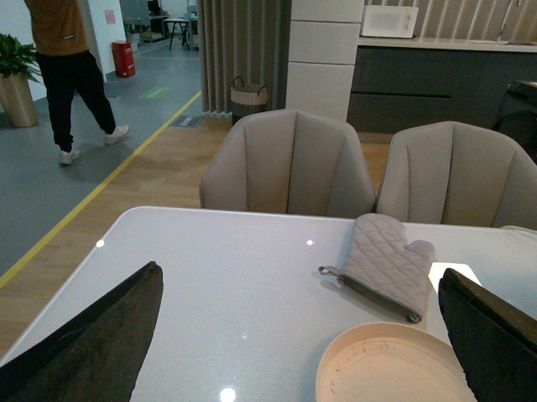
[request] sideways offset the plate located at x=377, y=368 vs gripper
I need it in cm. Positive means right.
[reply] 13.7
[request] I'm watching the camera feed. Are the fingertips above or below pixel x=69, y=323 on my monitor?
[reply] above
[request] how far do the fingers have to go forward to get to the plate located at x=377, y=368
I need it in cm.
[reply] 19.5
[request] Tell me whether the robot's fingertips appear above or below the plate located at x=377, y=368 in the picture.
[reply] above
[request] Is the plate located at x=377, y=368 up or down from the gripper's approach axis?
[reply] down
